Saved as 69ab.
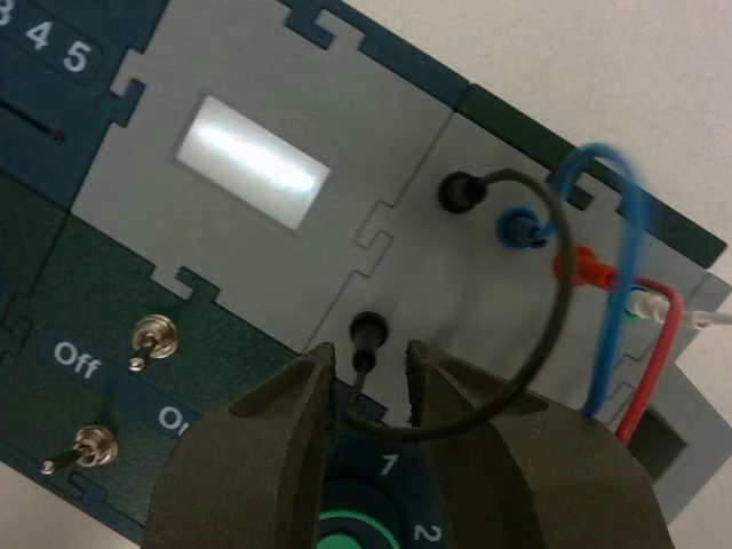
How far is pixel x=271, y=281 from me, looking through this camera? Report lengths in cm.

17.1 centimetres

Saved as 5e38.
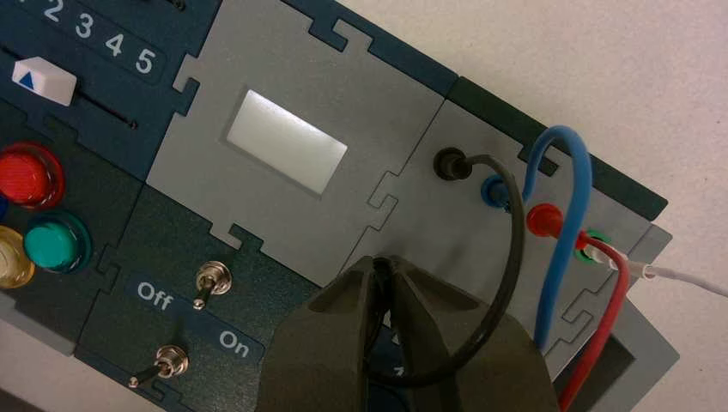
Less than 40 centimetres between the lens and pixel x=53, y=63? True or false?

True

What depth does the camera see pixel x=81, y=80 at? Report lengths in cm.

16.0 centimetres

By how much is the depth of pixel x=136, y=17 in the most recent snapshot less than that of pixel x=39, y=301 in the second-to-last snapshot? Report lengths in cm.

2.4 centimetres

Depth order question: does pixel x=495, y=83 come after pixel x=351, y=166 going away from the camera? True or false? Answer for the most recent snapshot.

True

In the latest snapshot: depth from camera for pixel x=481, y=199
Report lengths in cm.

15.3 centimetres

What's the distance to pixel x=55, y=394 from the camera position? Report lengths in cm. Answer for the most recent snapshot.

30.9 centimetres

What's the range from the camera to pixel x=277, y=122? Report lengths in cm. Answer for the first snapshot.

16.2 centimetres

